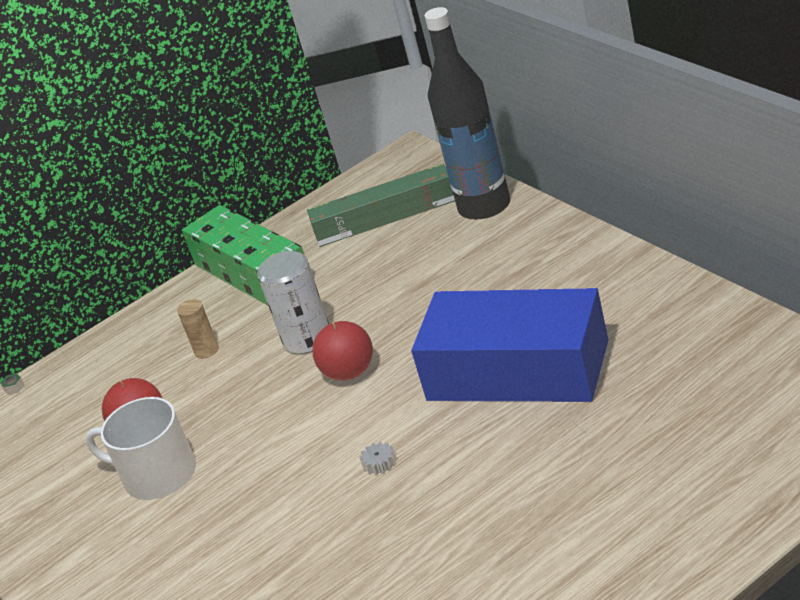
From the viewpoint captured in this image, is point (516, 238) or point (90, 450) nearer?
point (90, 450)

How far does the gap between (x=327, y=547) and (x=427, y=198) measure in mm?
642

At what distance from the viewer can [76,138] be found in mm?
2454

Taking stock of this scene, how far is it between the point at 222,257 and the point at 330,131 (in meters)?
1.318

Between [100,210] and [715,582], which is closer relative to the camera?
[715,582]

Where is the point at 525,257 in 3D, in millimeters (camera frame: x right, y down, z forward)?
(165, -56, 2126)

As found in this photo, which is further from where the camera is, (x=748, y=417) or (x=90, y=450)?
(x=90, y=450)

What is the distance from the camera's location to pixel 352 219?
224.9 centimetres

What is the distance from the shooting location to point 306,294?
202.6 cm

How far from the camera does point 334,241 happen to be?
7.420 feet

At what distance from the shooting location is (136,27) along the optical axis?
244.6cm

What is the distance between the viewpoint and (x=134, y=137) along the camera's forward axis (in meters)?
2.514

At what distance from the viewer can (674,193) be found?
2109mm

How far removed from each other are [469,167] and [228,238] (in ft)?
1.131

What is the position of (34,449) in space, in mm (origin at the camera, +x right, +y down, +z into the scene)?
(-464, 190, 2051)

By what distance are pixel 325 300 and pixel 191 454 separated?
32.3 cm

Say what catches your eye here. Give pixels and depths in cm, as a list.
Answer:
- can (292, 300): 202.0 cm
- nut (12, 383): 215.3 cm

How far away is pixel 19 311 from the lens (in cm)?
250.4
